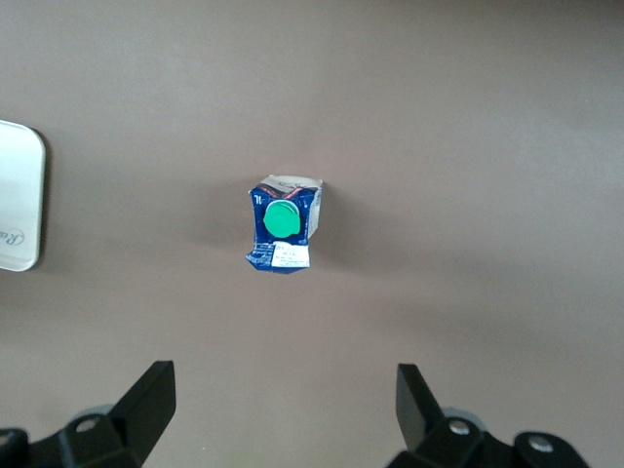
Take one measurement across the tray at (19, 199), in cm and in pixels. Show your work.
True span ≈ 21.7 cm
Edge pixels: (23, 126), (23, 271)
Span in pixels = 271 - 126 = 145 px
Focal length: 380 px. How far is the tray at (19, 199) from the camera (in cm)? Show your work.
Depth = focal length × true span / span in pixels = 380 × 21.7 / 145 = 56.9 cm
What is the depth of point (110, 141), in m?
0.531
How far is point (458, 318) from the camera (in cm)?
55.9
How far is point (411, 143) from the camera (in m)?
0.510
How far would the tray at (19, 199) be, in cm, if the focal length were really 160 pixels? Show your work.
Depth = focal length × true span / span in pixels = 160 × 21.7 / 145 = 23.9 cm
